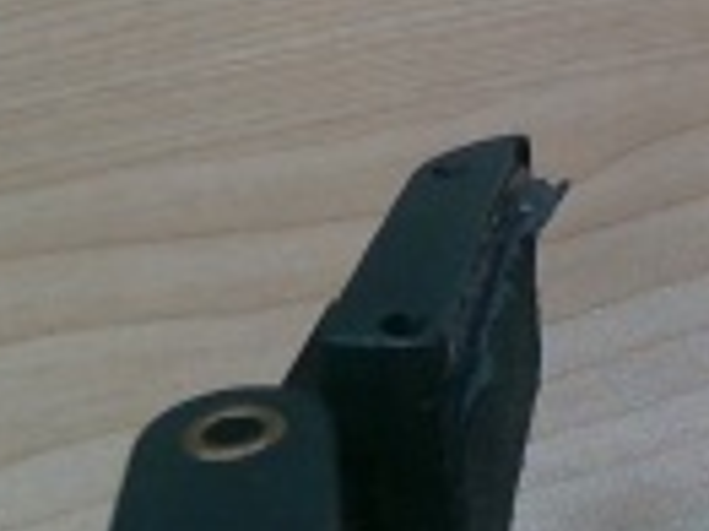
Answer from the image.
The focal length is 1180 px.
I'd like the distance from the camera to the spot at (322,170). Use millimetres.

Maybe 178 mm.

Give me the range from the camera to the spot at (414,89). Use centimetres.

Approximately 18.0 cm.

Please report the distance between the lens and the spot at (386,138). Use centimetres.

Maybe 17.7 cm.

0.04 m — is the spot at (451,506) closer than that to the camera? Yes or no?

No.

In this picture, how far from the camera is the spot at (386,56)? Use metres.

Estimated at 0.184 m.

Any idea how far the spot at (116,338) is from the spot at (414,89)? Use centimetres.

Looks like 5.4 cm.

